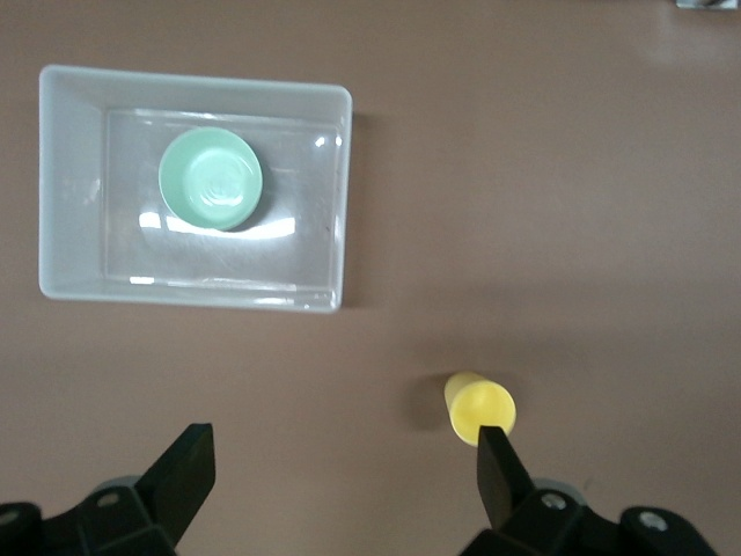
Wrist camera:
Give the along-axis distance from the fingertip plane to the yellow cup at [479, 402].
Around 35.3 centimetres to go.

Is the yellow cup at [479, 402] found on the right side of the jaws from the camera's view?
Yes

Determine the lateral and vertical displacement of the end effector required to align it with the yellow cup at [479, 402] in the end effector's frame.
It's 13.4 centimetres right and 10.9 centimetres down.

